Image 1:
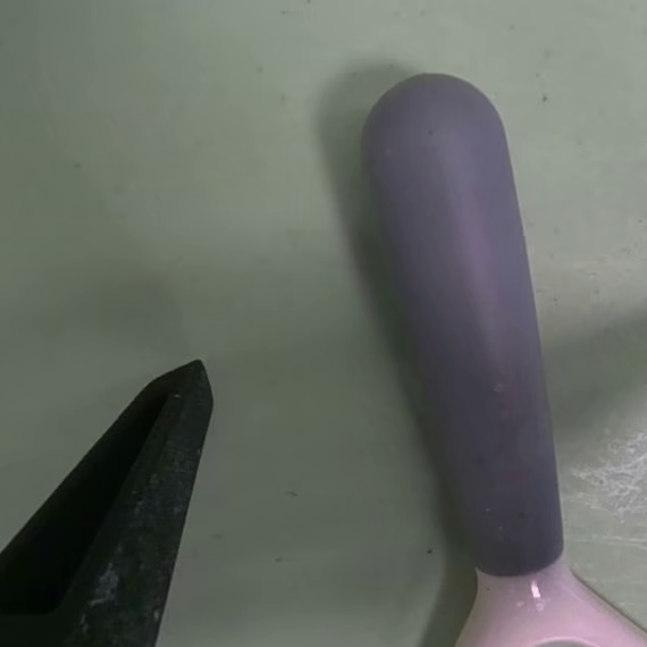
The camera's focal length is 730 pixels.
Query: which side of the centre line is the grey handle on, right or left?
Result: Right.
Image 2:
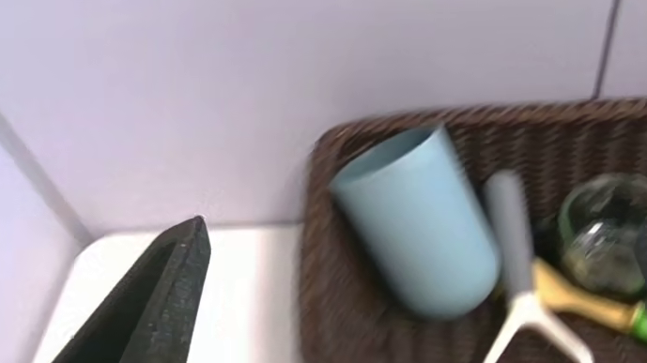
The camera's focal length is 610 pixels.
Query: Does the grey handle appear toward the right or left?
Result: Right.
